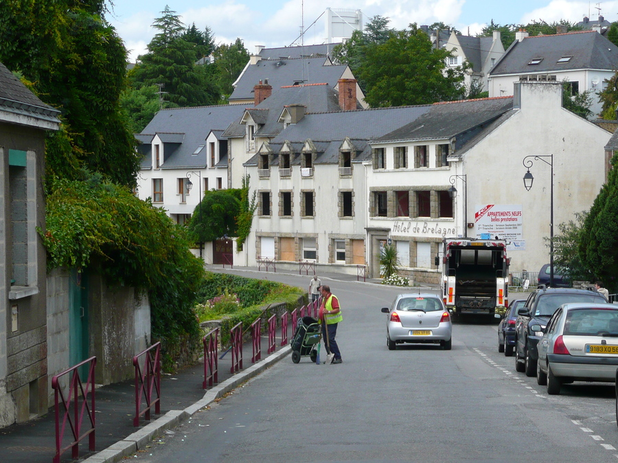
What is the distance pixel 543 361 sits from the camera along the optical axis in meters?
16.4

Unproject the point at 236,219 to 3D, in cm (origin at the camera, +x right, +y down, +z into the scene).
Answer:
(-531, -86, 7078)

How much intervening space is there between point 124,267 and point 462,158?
1554 inches

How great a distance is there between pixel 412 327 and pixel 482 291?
12.1m

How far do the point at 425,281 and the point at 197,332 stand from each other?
119 ft

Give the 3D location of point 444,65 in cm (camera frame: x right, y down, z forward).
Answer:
(1119, -1371, 7899)

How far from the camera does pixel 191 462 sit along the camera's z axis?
10054 mm

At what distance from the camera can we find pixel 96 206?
15.3 meters

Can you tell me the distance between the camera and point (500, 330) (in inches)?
998

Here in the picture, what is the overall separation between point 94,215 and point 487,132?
4191cm

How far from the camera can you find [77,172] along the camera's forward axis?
18735 mm

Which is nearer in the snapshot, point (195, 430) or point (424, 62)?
point (195, 430)

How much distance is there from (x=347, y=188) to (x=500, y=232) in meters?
11.8

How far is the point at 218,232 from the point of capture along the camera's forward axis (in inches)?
2843

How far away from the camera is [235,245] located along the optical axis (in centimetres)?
7084

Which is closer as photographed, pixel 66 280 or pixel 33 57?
pixel 66 280

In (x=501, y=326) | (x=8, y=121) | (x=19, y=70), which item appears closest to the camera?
(x=8, y=121)

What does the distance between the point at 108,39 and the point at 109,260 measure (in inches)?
308

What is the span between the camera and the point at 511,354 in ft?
80.5

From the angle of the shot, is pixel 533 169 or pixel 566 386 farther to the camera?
pixel 533 169

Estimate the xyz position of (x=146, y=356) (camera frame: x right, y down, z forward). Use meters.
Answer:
(-2.14, 1.65, 12.76)

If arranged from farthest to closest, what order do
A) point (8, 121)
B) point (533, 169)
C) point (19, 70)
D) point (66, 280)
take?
point (533, 169) > point (19, 70) > point (66, 280) > point (8, 121)

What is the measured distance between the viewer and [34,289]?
12.9 meters
